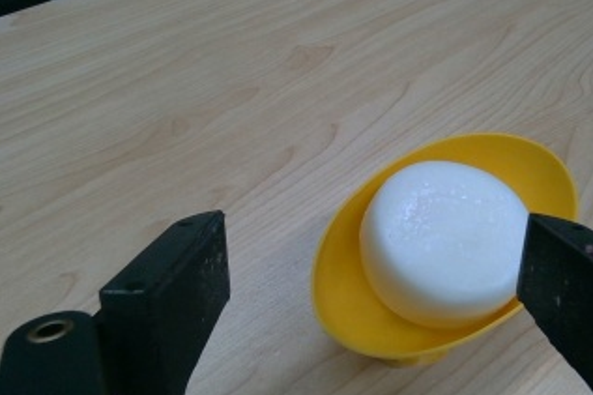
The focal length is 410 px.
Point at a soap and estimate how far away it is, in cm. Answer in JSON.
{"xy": [444, 225], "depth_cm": 14.9}
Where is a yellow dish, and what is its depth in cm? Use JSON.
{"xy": [360, 322], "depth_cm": 15.6}
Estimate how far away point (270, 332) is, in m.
0.190
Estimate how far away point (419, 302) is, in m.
0.142
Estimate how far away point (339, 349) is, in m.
0.187
